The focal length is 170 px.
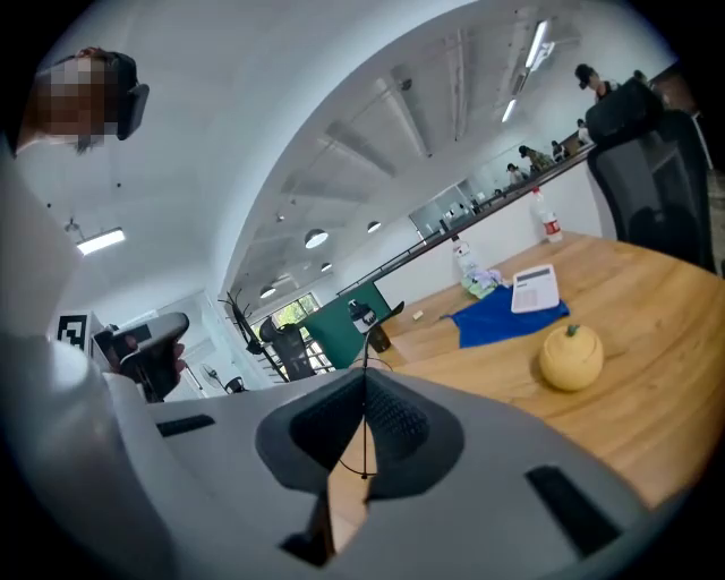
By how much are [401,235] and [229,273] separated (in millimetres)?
4948

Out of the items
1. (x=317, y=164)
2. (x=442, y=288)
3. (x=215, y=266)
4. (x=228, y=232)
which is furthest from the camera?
(x=317, y=164)

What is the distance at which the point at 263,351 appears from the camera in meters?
1.75

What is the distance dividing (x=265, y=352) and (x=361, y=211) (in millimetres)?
5235

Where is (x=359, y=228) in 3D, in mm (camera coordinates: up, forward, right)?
(2091, 5883, -147)

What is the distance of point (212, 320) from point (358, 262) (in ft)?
16.47

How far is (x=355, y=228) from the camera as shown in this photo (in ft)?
19.51

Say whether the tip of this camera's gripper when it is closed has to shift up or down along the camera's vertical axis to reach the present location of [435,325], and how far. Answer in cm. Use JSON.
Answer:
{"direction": "down", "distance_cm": 7.7}

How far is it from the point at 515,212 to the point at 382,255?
558.8cm

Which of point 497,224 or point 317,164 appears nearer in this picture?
point 497,224

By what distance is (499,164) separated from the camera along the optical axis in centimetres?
323.9

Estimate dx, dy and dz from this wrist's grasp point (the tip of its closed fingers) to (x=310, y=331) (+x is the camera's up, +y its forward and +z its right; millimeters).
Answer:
(-284, 1138, -395)

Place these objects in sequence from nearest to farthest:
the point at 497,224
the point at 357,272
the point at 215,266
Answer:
the point at 497,224 < the point at 215,266 < the point at 357,272

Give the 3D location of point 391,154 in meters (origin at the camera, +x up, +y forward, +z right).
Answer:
(3.295, 3.599, 0.685)

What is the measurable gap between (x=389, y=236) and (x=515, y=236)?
5.37m

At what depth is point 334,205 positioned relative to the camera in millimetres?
4534

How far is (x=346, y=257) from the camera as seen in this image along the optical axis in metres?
6.63

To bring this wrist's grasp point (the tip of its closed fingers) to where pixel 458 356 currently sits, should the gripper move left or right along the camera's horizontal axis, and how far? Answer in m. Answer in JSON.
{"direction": "right", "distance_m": 0.227}

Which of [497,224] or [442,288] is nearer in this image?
[497,224]

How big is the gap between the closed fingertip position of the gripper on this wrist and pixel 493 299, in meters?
0.49

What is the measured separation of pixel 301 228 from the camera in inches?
184.23

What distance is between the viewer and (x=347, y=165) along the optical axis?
129.83 inches

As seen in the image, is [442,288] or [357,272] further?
[357,272]

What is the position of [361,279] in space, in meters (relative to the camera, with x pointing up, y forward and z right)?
(0.306, 6.688, -0.074)

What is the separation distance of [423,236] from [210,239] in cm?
547.1

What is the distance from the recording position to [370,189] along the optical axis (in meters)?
4.83

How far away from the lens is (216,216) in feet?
5.68
